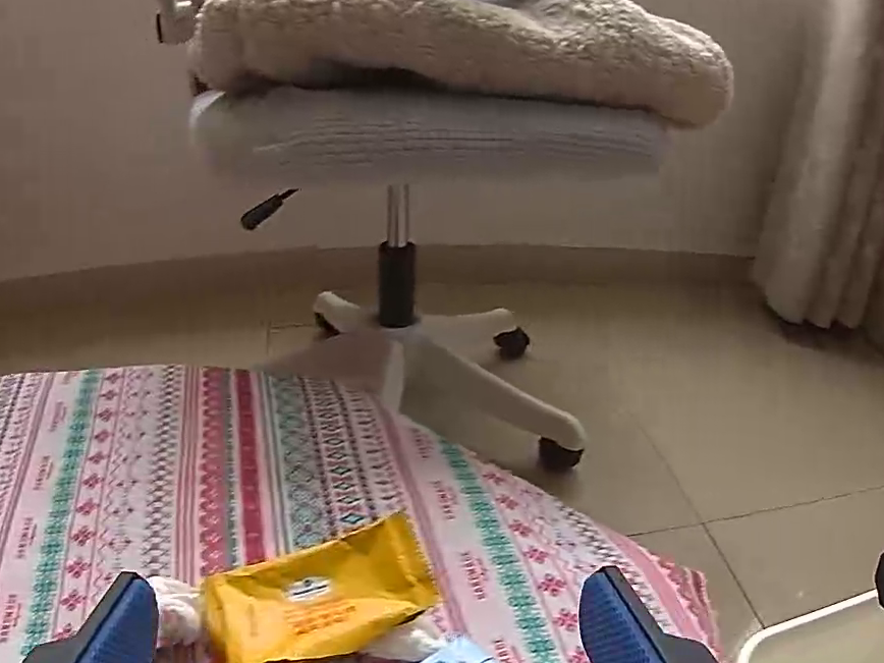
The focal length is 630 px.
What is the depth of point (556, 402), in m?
1.008
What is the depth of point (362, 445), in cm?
50.5
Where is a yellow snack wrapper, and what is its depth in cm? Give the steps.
Location: (339, 595)
Edges: (210, 637), (427, 564)
Apparent size = √((427 - 210)² + (637 - 564)²) = 229 px
Physical size ≈ 12.9 cm
Distance = focal length × physical size / apparent size = 630 × 12.9 / 229 = 35.5 cm
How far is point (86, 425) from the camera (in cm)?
51.2
